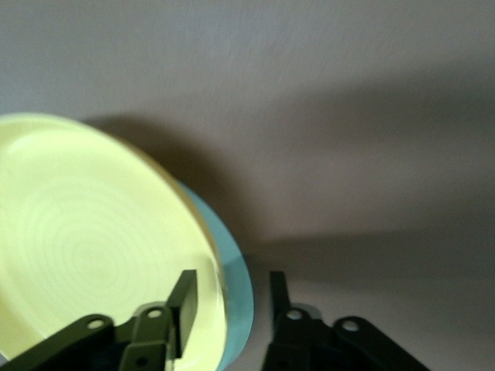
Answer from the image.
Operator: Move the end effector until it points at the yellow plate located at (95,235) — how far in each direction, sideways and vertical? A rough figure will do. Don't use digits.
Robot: eighty-six millimetres left, nineteen millimetres up
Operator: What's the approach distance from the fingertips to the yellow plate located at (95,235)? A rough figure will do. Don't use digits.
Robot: thirty-one millimetres
